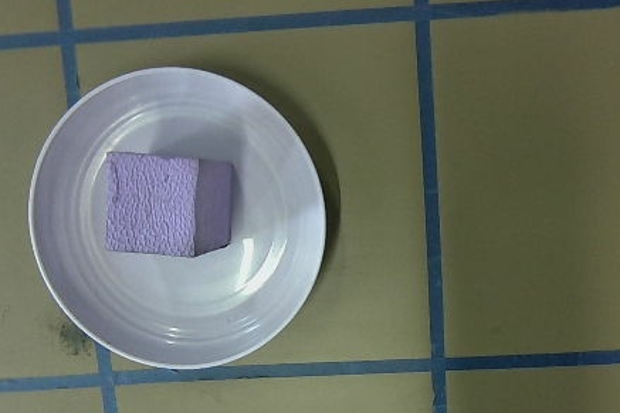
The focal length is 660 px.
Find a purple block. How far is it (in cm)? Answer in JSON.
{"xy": [168, 203], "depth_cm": 39.2}
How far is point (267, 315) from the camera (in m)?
0.451
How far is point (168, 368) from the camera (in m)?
0.445
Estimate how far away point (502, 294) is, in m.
0.455
